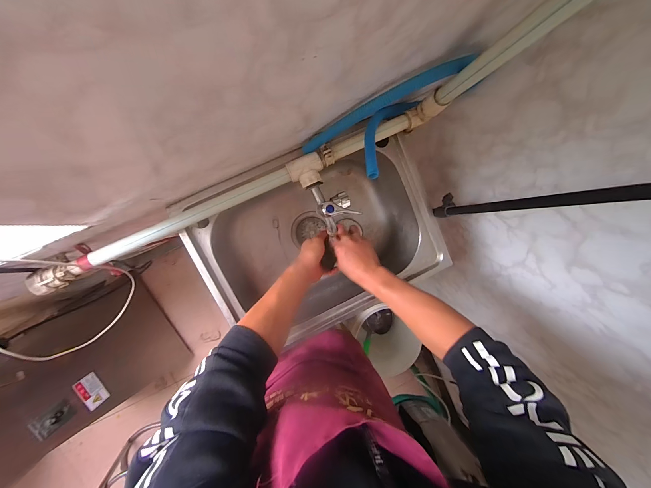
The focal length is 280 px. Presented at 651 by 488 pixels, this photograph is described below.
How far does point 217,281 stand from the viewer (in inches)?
20.64

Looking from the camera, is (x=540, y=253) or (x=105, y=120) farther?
(x=540, y=253)

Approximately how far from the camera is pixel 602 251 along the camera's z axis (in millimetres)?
410

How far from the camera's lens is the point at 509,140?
481mm

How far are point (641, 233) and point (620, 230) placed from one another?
0.022 metres

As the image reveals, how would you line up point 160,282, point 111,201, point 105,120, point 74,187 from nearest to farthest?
point 105,120
point 74,187
point 111,201
point 160,282

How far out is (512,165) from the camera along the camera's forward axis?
1.644ft

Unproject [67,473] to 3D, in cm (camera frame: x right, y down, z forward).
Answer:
(-116.1, 103.5, 125.4)

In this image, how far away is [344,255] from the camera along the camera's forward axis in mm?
568

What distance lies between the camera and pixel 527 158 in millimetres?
464

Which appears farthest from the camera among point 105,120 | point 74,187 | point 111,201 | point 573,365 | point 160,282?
point 160,282

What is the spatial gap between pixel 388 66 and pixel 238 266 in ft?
1.740

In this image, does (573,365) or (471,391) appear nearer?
(471,391)

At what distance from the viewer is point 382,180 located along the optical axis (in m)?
0.659

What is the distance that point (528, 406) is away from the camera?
1.033 ft

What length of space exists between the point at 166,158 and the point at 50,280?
353 millimetres

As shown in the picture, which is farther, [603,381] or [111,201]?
[603,381]

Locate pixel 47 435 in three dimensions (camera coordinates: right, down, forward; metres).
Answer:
(-0.753, 0.519, 0.755)

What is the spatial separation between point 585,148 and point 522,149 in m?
0.094

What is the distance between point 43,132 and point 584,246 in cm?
64.0

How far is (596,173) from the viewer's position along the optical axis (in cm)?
37.9

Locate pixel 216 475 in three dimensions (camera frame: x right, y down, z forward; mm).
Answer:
(-97, 206, 248)

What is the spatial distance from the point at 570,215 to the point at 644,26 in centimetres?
24.2
